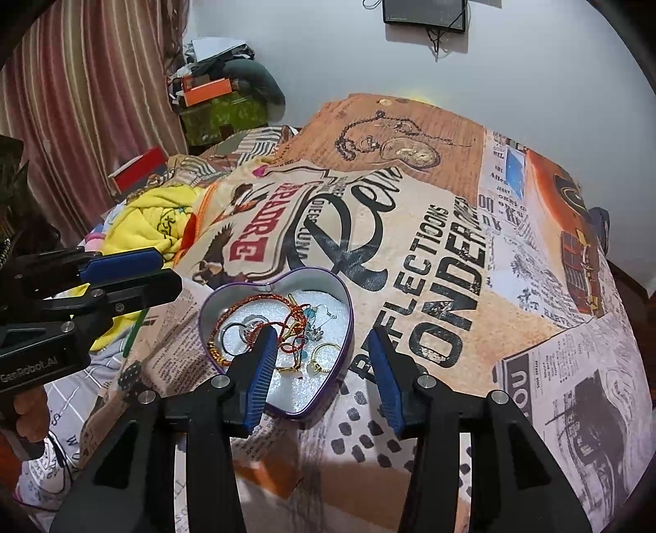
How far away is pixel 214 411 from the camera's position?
0.206ft

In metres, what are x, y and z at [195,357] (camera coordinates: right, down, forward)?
(-0.093, 0.065, 0.166)

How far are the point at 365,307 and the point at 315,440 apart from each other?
4.11 inches

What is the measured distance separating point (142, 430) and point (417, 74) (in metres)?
1.471

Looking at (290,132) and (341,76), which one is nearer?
(290,132)

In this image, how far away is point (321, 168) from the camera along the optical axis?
0.449m

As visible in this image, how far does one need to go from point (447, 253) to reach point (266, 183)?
0.914ft

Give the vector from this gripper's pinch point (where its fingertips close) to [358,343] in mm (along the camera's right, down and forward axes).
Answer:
(27, 15, 45)

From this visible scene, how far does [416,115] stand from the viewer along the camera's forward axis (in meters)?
0.530

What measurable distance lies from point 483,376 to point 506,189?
43.0cm

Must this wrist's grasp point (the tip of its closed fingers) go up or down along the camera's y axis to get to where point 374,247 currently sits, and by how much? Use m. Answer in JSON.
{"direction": "up", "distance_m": 0.057}

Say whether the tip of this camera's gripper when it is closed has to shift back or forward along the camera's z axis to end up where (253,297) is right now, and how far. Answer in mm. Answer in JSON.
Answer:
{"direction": "forward", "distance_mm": 44}

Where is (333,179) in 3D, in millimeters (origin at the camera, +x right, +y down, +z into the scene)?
(23, -154, 405)

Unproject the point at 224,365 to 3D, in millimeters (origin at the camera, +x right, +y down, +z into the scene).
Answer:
(-58, 57, 140)

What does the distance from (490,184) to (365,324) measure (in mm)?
428

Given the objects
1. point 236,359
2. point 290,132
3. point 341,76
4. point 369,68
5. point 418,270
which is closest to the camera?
point 236,359

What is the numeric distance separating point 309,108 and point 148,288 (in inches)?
65.10

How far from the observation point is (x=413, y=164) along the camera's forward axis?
44.1cm

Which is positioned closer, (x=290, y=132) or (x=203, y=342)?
(x=203, y=342)

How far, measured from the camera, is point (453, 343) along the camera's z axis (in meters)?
0.161

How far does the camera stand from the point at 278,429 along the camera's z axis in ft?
0.443

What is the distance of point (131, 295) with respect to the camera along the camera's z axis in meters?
0.096

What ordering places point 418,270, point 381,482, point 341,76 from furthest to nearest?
point 341,76
point 418,270
point 381,482

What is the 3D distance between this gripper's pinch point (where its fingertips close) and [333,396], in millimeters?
50

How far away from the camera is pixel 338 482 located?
0.113 m

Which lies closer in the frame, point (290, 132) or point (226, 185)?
point (226, 185)

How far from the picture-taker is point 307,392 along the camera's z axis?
0.126 metres
